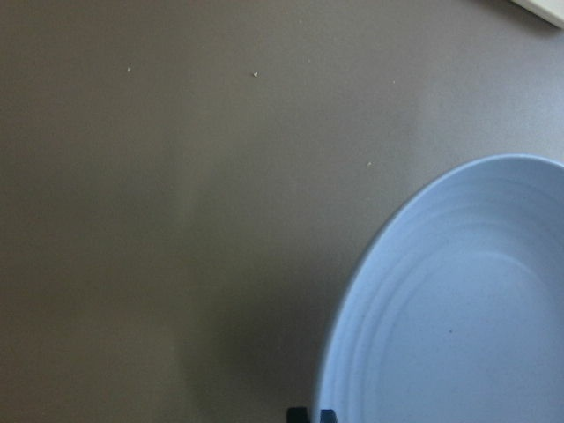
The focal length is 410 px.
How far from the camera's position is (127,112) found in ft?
0.66

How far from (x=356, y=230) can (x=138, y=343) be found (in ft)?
0.44

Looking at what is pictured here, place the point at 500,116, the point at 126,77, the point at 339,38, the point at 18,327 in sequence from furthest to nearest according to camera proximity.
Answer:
the point at 500,116
the point at 339,38
the point at 126,77
the point at 18,327

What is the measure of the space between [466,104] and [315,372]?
20.5 cm

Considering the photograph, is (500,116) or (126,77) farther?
(500,116)

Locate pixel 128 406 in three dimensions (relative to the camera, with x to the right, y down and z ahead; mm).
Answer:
(-73, 91, 193)

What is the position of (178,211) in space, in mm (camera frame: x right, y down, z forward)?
(-52, -1, 207)

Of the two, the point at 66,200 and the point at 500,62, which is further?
the point at 500,62

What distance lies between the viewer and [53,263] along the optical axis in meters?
0.18

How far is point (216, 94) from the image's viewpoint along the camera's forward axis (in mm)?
218

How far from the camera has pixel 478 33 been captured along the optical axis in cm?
29.2

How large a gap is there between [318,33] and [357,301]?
0.16 metres

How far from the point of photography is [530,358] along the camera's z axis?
0.734ft

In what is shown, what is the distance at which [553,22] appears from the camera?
320mm

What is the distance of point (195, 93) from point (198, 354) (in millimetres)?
134

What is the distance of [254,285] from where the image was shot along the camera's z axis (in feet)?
0.72

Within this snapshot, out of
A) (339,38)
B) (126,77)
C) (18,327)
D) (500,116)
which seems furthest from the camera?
(500,116)

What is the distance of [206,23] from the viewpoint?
218 mm

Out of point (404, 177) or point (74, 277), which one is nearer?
point (74, 277)

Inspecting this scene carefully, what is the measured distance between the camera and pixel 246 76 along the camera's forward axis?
225 mm

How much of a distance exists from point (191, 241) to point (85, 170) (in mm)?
60

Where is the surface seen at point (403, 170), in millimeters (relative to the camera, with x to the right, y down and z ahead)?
(77, -28, 261)

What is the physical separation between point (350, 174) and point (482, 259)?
0.09m
